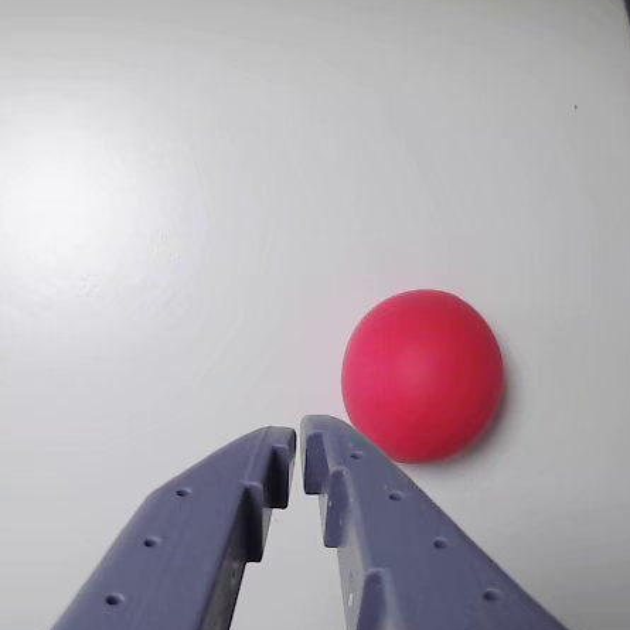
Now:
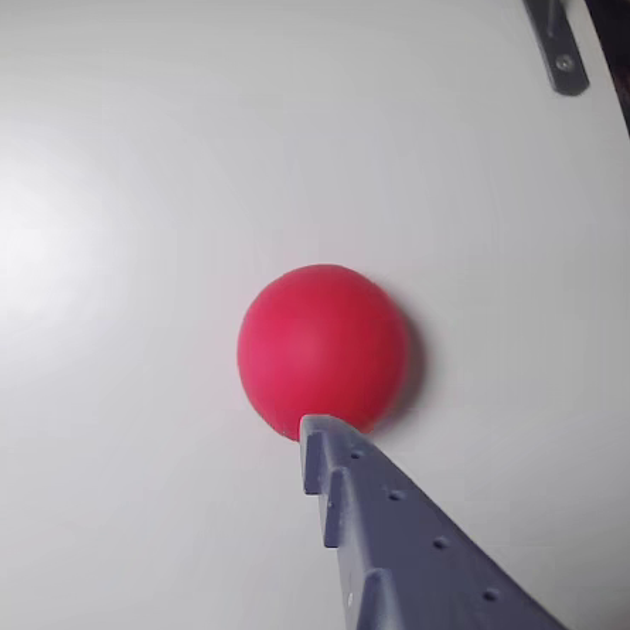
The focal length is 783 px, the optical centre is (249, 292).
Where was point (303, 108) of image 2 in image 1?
[432, 135]
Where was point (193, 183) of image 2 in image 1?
[316, 188]
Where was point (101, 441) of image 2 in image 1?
[180, 428]
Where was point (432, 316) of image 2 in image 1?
[520, 358]
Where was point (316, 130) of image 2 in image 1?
[441, 159]
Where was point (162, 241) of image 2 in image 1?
[276, 240]
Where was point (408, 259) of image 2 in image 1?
[507, 300]
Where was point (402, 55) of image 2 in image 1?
[530, 102]
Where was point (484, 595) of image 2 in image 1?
on the gripper
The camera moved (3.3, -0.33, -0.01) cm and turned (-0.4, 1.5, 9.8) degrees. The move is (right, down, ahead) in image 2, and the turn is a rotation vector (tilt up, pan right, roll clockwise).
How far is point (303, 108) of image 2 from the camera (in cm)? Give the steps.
Match in image 1: (432, 135)
Lens distortion: too large to triangulate
Depth by eye ≈ 31.0 cm
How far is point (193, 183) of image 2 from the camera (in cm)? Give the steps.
Match in image 1: (316, 188)
Lens distortion: small
Corrected for the turn = (316, 188) rotated by (0.4, -1.5, -9.8) degrees = (276, 174)
Parallax in x = 276 − 193 = 83 px
Pixels from centre = 276 − 249 = 27 px
Depth = (focal length × move right − pixels from centre × move ahead) / parallax = (783 × 3.3 − 27 × (-0.01)) / 83 = (2583.9 − (-0.27)) / 83 = 2584.17 / 83 = 31.1 cm
